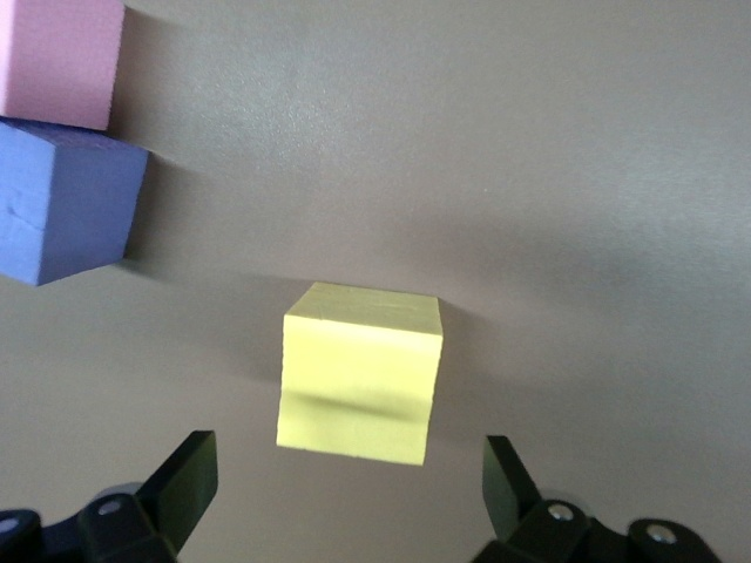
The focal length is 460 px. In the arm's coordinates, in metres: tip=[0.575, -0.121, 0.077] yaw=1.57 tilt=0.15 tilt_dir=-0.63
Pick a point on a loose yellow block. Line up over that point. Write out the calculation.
Loose yellow block: pixel (360, 373)
Going straight down, the gripper lands at: (359, 423)
Offset right in the picture ≈ 0.001 m
Offset up in the picture ≈ 0.022 m
Picture right, in the arm's axes = (cos(yaw), sin(yaw)) = (cos(1.57), sin(1.57)) = (0.001, 1.000)
Picture up, in the arm's axes = (-sin(yaw), cos(yaw)) = (-1.000, 0.001)
Move = offset right × picture right + offset up × picture up = 0.001 × (0.001, 1.000) + 0.022 × (-1.000, 0.001) = (-0.022, 0.001) m
Target = tip + move = (0.575, -0.121) + (-0.022, 0.001) = (0.553, -0.120) m
Distance to move = √((-0.022)² + 0.001²) = 0.022 m
Lined up already (within 0.02 m)? 0.022 ≥ 0.02, so no
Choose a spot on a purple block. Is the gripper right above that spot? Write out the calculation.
Purple block: pixel (63, 198)
Going straight down, the gripper lands at: (359, 423)
Offset right in the picture ≈ -0.121 m
Offset up in the picture ≈ 0.095 m
Picture right, in the arm's axes = (cos(yaw), sin(yaw)) = (cos(1.57), sin(1.57)) = (0.001, 1.000)
Picture up, in the arm's axes = (-sin(yaw), cos(yaw)) = (-1.000, 0.001)
Move = offset right × picture right + offset up × picture up = -0.121 × (0.001, 1.000) + 0.095 × (-1.000, 0.001) = (-0.095, -0.121) m
Target = tip + move = (0.575, -0.121) + (-0.095, -0.121) = (0.480, -0.242) m
Distance to move = √((-0.095)² + (-0.121)²) = 0.154 m
Lined up (within 0.02 m)? 0.154 ≥ 0.02, so no
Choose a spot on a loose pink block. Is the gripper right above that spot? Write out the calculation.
Loose pink block: pixel (59, 59)
Going straight down, the gripper lands at: (359, 423)
Offset right in the picture ≈ -0.125 m
Offset up in the picture ≈ 0.152 m
Picture right, in the arm's axes = (cos(yaw), sin(yaw)) = (cos(1.57), sin(1.57)) = (0.001, 1.000)
Picture up, in the arm's axes = (-sin(yaw), cos(yaw)) = (-1.000, 0.001)
Move = offset right × picture right + offset up × picture up = -0.125 × (0.001, 1.000) + 0.152 × (-1.000, 0.001) = (-0.152, -0.125) m
Target = tip + move = (0.575, -0.121) + (-0.152, -0.125) = (0.423, -0.246) m
Distance to move = √((-0.152)² + (-0.125)²) = 0.197 m
Lined up (within 0.02 m)? 0.197 ≥ 0.02, so no
